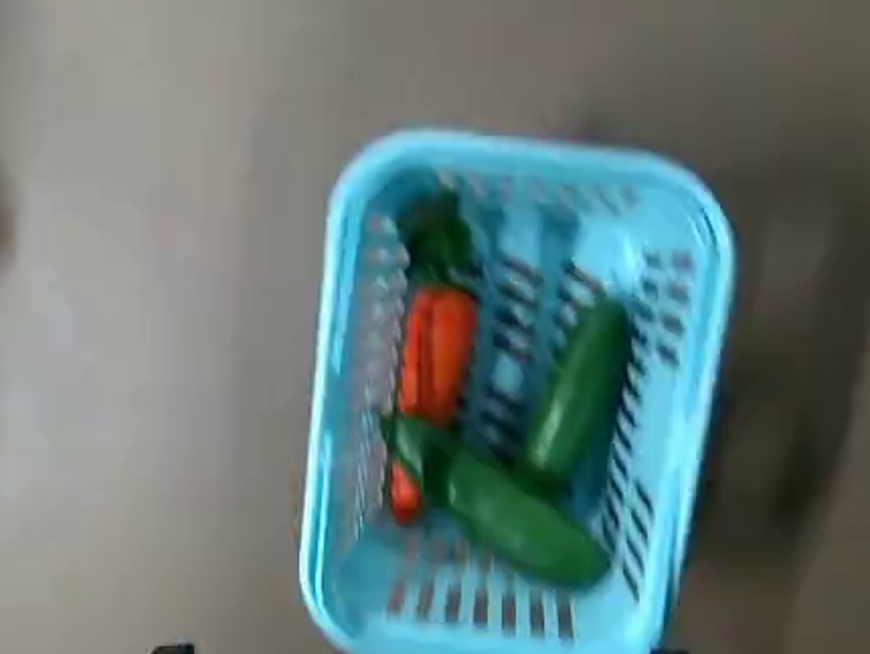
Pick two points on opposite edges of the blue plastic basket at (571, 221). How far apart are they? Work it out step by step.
Physical size ~ 19.9 cm
Opposite edges: (314, 389), (702, 432)
Size in the image = sqrt((702 - 314)**2 + (432 - 389)**2) = 390 px
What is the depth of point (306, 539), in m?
0.408
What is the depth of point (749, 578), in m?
0.565
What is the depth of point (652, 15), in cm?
50.1
